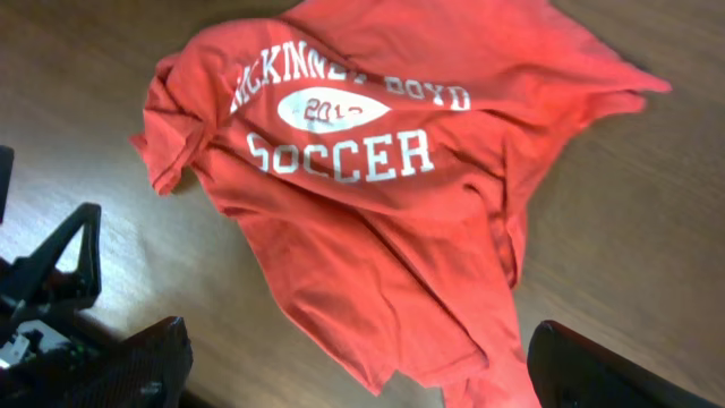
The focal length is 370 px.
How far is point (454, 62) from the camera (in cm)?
42.8
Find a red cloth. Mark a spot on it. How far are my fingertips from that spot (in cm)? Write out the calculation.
Where the fingertips would meet: at (358, 337), depth ≈ 9.5 cm
Red cloth: at (368, 119), depth ≈ 43.7 cm
Forward = object depth - fingertip depth = 43.7 - 9.5 = 34.2 cm
Right of the fingertips ≈ 1.1 cm
Down from the fingertips ≈ -13.3 cm
Straight-line distance = sqrt(forward^2 + right^2 + down^2) = sqrt(34.2^2 + 1.1^2 + (-13.3)^2) = 36.7 cm
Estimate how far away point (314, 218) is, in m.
0.438
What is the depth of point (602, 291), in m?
0.402
